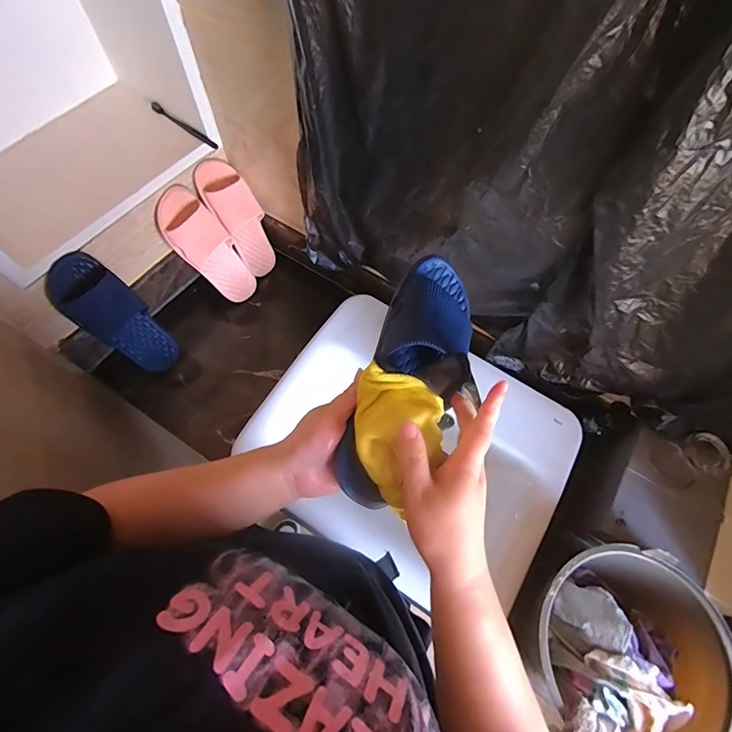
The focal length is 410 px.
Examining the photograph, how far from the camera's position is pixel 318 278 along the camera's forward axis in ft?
3.129

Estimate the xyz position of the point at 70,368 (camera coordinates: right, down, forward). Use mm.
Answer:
(-584, 4, 811)

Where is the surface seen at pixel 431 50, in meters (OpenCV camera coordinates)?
(0.069, -0.332, 0.431)

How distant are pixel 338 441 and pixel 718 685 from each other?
2.227 ft

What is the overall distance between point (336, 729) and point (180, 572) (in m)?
0.126

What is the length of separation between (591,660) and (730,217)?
0.604 metres

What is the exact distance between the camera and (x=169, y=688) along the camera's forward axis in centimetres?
20.2

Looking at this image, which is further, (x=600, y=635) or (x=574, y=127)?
(x=600, y=635)

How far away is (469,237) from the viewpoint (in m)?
0.555

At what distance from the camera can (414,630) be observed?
1.426 feet

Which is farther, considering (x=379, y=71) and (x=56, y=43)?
(x=56, y=43)

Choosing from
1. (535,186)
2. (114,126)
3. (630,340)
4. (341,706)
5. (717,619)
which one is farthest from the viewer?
(114,126)

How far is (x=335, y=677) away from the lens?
23.7 cm

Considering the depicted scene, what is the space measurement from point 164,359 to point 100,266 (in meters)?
0.226

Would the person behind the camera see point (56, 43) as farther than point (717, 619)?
Yes

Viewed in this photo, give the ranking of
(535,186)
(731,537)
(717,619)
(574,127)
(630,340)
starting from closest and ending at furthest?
(574,127) < (535,186) < (630,340) < (717,619) < (731,537)

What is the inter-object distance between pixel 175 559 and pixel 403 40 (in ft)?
1.736

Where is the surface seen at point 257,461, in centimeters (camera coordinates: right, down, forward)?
(-10.4, 9.1, 39.2)

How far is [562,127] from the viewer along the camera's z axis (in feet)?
1.269

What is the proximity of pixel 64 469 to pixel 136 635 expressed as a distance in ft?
1.895

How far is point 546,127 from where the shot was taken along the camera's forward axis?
39.3 centimetres

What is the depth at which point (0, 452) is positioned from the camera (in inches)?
22.38

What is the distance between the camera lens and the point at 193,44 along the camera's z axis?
65.9 centimetres
